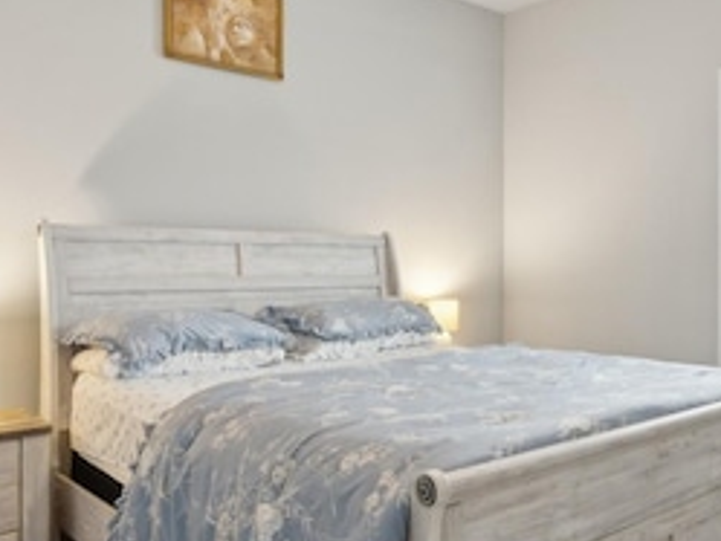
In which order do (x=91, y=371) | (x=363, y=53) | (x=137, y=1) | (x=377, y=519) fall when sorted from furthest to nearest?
(x=363, y=53), (x=137, y=1), (x=91, y=371), (x=377, y=519)

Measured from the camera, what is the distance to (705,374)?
2.31 m

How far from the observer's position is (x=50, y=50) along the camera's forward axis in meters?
3.33

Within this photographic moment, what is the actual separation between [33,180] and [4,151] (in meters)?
0.14

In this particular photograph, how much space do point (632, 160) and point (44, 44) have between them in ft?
9.10

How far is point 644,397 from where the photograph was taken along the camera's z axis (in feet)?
6.26

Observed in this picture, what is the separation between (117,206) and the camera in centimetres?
348

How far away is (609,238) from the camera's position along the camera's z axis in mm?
4011

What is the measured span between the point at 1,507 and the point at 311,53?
7.99ft

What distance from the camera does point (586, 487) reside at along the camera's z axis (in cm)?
148

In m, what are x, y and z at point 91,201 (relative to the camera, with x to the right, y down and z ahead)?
(-1.07, -0.29, 3.43)

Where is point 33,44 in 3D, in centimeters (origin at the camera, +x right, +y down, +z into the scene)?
(-123, -89, 330)

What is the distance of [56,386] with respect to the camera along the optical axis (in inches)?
122

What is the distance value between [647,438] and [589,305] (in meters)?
2.65

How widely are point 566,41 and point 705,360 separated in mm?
2032

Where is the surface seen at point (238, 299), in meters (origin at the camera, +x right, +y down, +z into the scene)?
(-0.50, 0.14, 3.58)

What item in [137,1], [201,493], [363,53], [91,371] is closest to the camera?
[201,493]

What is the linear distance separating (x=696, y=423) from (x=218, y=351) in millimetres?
1826

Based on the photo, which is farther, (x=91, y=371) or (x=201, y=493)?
(x=91, y=371)

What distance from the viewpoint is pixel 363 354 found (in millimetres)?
3277

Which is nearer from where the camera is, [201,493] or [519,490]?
[519,490]

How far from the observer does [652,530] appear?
5.30 feet

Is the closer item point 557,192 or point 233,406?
point 233,406
